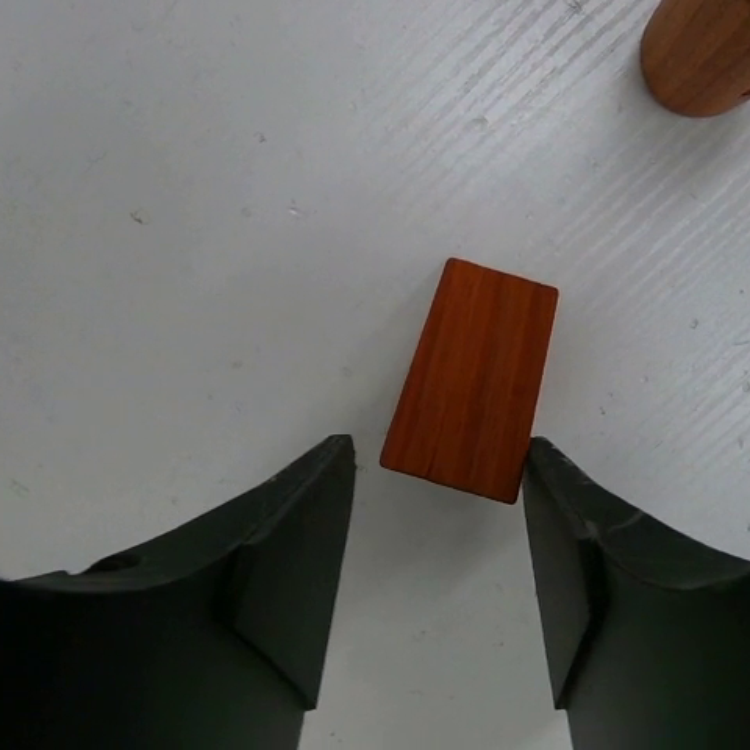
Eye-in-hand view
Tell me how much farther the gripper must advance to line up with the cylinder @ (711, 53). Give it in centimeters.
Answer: ~2.8 cm
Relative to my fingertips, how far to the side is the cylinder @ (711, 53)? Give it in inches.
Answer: right by 2.0 in
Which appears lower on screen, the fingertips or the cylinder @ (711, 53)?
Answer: the fingertips
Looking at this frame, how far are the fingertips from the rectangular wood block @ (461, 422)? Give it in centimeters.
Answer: ~1.8 cm
